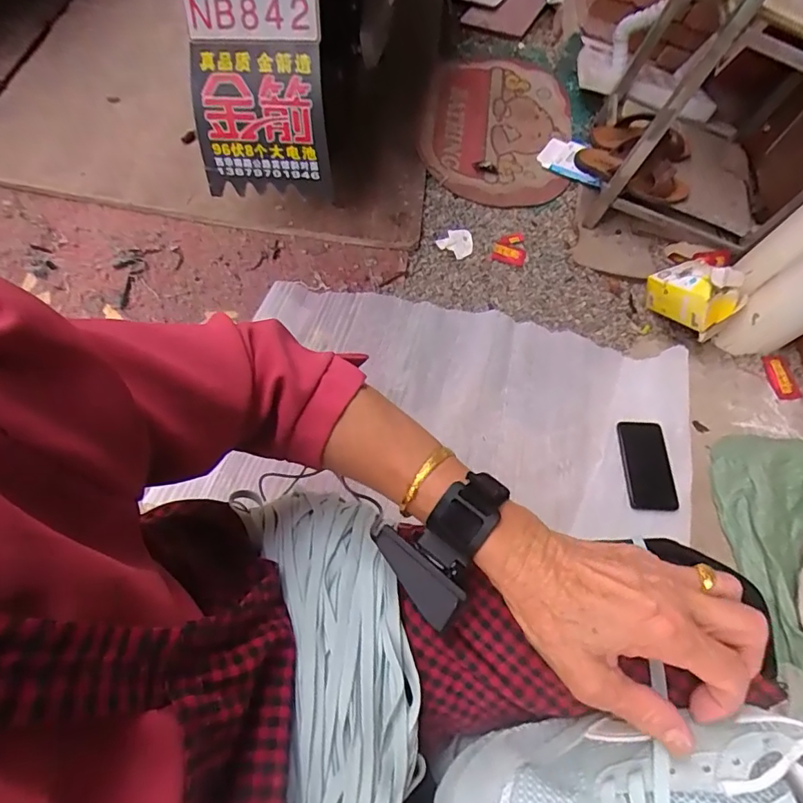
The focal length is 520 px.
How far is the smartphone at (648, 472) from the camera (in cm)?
86.2
